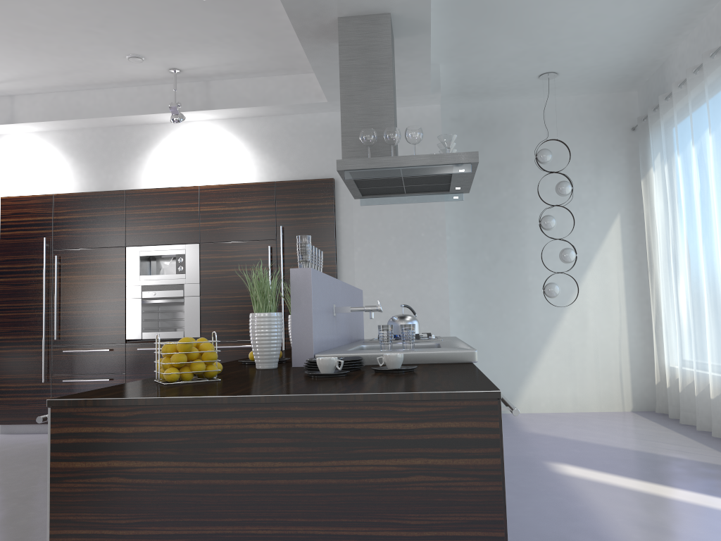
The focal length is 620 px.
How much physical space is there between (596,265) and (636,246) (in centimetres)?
48

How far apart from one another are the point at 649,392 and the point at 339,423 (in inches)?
235

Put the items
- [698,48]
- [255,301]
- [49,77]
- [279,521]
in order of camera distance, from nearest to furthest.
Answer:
[279,521] < [255,301] < [698,48] < [49,77]

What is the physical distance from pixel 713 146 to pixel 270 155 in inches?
158

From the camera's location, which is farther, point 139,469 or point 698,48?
point 698,48

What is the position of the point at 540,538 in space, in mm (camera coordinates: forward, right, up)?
(2953, 851, -1267)

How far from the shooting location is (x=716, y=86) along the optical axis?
493 cm

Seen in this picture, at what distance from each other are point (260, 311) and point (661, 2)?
168 inches

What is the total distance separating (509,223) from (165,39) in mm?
3990

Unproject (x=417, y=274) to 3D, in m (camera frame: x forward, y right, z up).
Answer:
(6.18, 0.57, -0.04)

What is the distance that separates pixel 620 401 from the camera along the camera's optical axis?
6.70 m

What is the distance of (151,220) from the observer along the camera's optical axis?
647cm

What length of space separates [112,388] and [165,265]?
4821 millimetres

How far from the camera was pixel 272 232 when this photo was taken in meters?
6.31

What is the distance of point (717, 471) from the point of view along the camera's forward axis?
408 cm

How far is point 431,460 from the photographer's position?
1659mm

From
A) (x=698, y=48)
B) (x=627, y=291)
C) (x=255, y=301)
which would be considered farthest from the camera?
(x=627, y=291)

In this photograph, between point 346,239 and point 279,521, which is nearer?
point 279,521

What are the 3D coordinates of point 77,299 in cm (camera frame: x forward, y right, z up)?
(649, -294, -30)

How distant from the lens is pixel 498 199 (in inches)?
276

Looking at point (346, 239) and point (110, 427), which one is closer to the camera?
point (110, 427)

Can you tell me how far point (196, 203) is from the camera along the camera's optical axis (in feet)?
21.1

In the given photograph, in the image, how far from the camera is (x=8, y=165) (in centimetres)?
676
